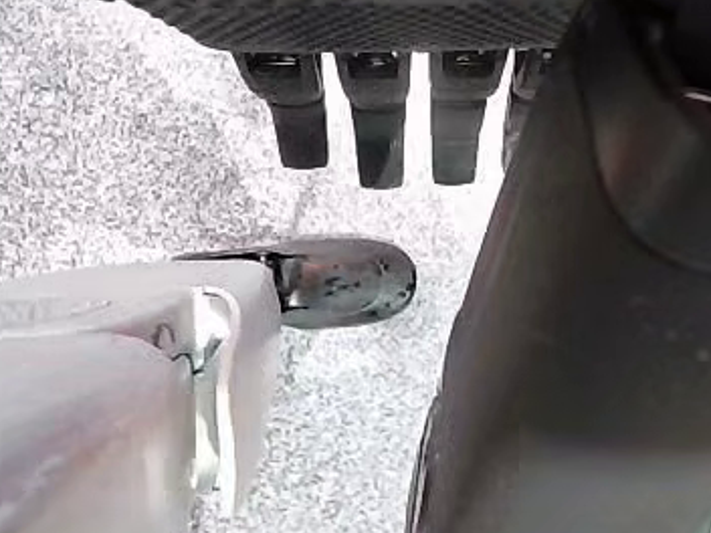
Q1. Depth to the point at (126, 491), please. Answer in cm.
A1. 14.3 cm.

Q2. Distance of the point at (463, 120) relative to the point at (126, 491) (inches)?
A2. Estimated: 4.8 in.

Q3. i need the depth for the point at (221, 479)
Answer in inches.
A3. About 8.5 in from the camera.

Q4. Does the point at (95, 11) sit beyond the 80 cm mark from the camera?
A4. no

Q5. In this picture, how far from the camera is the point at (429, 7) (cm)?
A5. 7.7 cm from the camera.

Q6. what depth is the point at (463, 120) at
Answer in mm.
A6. The camera is 165 mm from the point at (463, 120).

